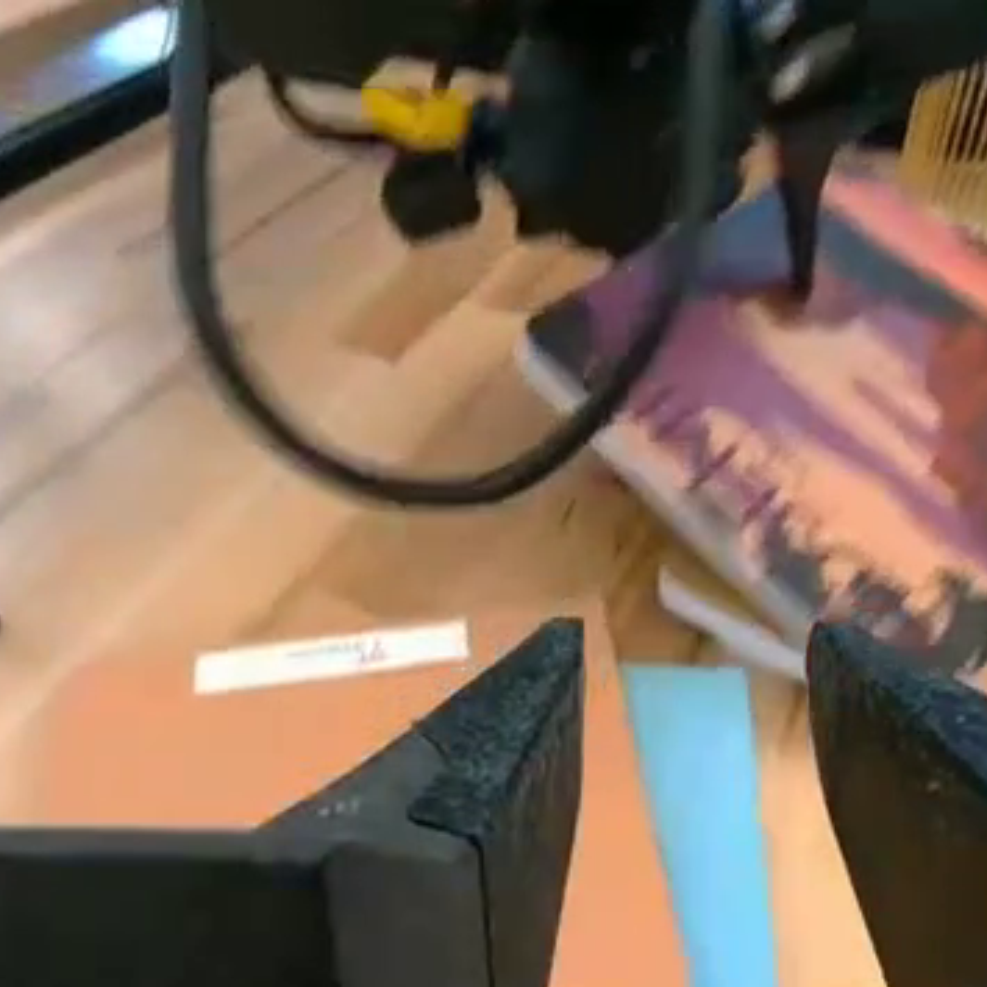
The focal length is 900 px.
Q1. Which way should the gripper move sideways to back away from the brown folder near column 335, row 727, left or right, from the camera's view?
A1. right

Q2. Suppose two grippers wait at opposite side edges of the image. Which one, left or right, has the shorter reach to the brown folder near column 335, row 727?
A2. left

